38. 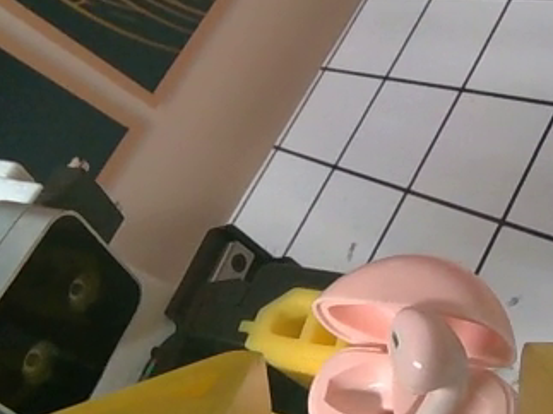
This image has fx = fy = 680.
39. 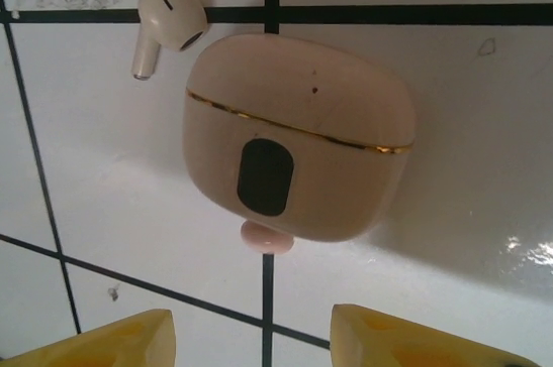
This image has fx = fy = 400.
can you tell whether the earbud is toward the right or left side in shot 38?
right

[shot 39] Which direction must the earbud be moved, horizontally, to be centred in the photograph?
right

